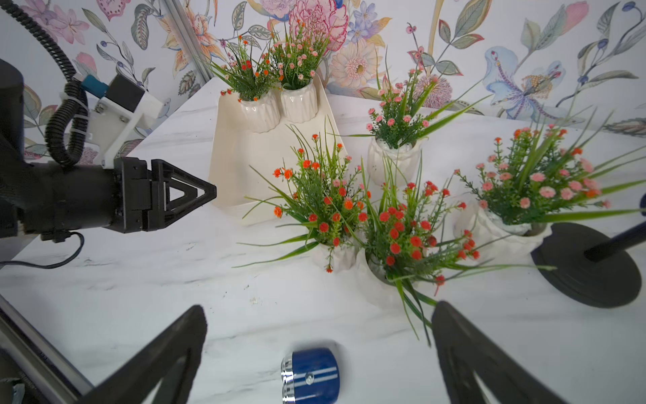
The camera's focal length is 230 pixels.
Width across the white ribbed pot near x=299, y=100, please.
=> roughly 8.5 cm
